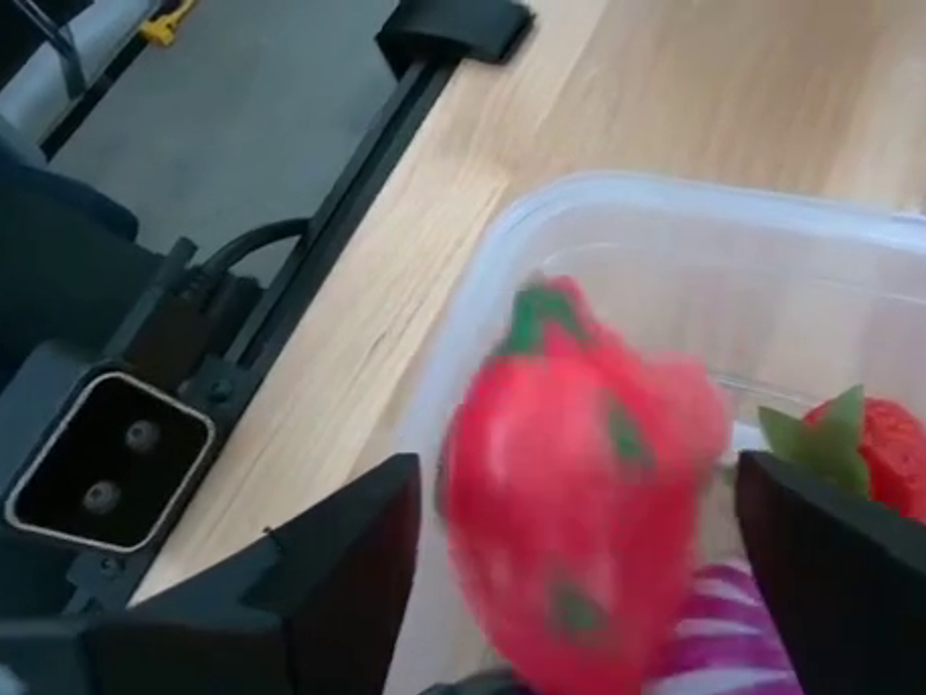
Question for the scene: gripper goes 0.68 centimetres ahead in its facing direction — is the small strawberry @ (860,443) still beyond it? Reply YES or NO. YES
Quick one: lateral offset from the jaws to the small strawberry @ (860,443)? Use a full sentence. For the fingers to line up with the small strawberry @ (860,443), the hand should shift 56 millimetres to the right.
